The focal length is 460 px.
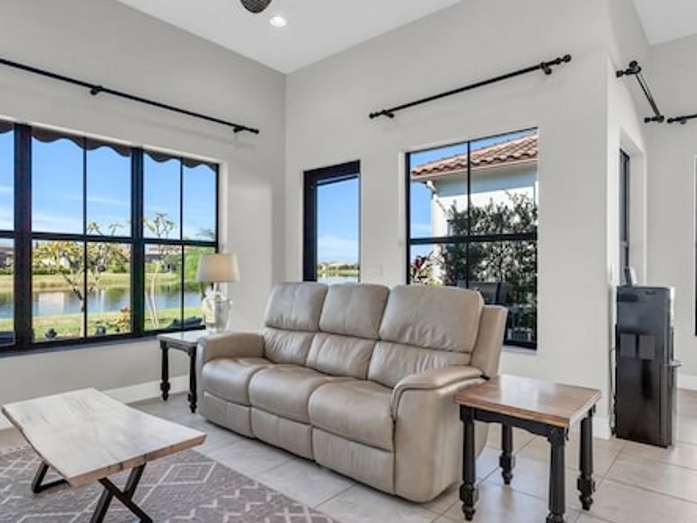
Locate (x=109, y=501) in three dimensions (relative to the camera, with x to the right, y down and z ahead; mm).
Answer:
(-1044, 1046, 1934)

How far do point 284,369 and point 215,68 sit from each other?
10.9 ft

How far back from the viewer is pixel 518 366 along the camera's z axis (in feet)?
12.4

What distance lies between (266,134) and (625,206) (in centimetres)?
382

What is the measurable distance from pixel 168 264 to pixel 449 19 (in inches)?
136

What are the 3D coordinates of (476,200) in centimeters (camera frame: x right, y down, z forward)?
(111, -53, 418)

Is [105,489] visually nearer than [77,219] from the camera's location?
Yes

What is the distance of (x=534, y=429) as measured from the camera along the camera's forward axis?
205cm

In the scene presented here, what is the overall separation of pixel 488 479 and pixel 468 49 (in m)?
3.39

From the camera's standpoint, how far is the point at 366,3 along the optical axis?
164 inches

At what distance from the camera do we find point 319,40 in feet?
15.8

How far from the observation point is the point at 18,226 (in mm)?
3468

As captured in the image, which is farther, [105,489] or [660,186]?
[660,186]

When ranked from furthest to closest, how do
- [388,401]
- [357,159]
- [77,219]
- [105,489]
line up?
[357,159] > [77,219] > [388,401] > [105,489]

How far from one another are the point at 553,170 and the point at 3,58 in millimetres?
4181

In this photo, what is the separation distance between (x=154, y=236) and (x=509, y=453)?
3504mm

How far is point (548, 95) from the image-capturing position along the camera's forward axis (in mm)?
3670

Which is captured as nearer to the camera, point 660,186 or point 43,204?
point 43,204

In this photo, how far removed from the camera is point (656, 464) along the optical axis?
2977mm

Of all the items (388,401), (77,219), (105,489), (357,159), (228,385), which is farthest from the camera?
(357,159)

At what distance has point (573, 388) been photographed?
240 centimetres

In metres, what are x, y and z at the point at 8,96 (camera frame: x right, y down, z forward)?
(-2.54, -1.23, 3.33)

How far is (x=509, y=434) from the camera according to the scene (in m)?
2.60
